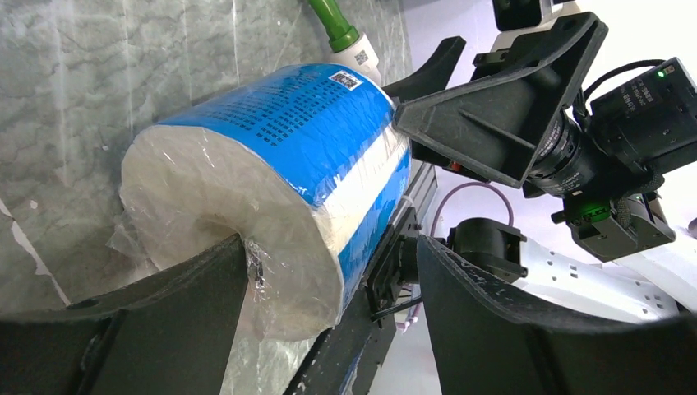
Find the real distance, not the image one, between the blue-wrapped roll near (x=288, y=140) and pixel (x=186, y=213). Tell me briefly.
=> That's roughly 5.2 centimeters.
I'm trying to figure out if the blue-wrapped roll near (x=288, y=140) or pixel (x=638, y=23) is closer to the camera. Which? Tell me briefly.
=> Pretty sure it's the blue-wrapped roll near (x=288, y=140).
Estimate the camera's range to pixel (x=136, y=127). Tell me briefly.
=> Its depth is about 17.2 centimeters.
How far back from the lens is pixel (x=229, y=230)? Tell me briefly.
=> Its depth is about 13.7 centimeters.
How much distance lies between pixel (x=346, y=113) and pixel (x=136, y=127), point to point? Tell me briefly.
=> Looks like 10.3 centimeters.
